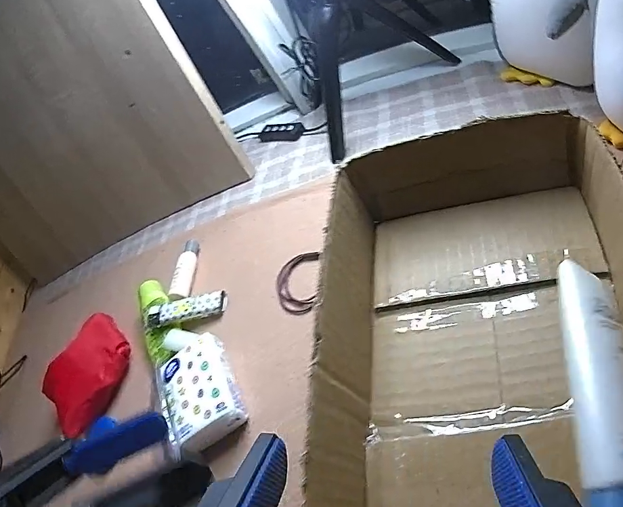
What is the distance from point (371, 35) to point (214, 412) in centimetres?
46.1

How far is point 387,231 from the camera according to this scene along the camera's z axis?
1.014 feet

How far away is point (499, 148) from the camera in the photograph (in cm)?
25.3

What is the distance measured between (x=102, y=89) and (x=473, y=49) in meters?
0.428

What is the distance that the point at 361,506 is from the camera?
0.191m

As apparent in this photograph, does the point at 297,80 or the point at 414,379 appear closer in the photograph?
the point at 414,379

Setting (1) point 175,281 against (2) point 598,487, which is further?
(1) point 175,281

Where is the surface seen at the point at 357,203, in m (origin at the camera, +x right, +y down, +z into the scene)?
(0.032, -0.036, 0.298)

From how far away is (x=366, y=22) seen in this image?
0.471 metres

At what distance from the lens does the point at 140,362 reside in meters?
0.387

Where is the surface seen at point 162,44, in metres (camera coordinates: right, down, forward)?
(-0.162, -0.222, 0.381)

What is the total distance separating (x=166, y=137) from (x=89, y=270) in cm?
28.1

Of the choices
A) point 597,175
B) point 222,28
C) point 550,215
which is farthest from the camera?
point 222,28

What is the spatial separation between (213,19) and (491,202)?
407 millimetres

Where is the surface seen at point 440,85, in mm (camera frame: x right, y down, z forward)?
(132, -191, 422)

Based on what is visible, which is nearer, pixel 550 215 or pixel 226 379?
pixel 550 215

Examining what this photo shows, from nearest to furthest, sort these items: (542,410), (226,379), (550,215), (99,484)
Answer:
(542,410)
(550,215)
(226,379)
(99,484)

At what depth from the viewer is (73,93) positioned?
433mm

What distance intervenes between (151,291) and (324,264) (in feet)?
0.801

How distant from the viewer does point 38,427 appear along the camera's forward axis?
0.454m

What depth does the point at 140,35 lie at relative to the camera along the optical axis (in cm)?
37.6

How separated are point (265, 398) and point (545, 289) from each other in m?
0.201

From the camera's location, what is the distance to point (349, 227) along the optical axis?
10.81 inches
